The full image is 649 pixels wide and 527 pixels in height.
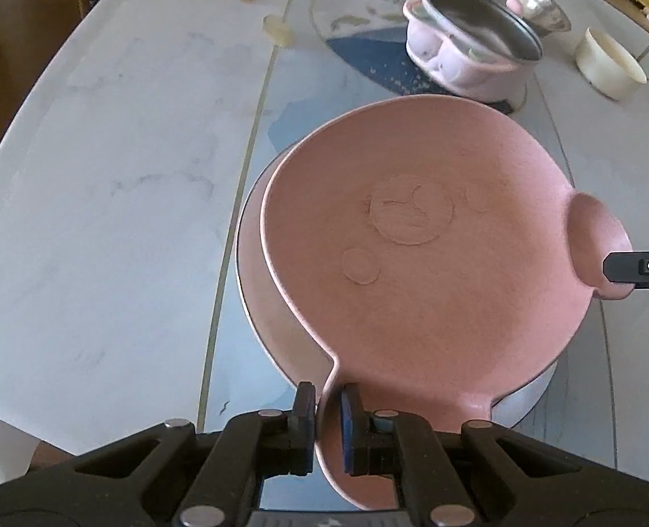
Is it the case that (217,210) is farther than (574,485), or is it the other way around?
(217,210)

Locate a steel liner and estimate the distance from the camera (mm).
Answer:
[484,19], 369 mm

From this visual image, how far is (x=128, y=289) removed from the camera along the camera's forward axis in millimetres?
234

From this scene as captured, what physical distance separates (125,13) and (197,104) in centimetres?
16.7

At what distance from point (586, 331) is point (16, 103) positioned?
1620 mm

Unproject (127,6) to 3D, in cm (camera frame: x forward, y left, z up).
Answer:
(34.5, 20.1, 26.7)

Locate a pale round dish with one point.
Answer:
[250, 274]

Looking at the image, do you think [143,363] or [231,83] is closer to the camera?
[143,363]

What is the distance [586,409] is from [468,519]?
0.279 metres

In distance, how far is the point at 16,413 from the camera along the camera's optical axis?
188mm

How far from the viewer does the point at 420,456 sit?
0.247ft

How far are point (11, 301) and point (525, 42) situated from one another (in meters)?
0.483

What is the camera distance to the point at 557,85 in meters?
0.456

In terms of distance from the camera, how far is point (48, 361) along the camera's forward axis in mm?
205

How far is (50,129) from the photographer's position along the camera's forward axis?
268 mm

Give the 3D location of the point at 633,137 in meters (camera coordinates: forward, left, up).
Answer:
(0.468, -0.435, 0.186)

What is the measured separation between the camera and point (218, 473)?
6.8 cm

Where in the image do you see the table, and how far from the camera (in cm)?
(104, 194), 25.6 cm

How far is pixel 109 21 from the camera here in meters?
0.331

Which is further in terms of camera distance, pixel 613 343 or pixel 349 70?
pixel 349 70
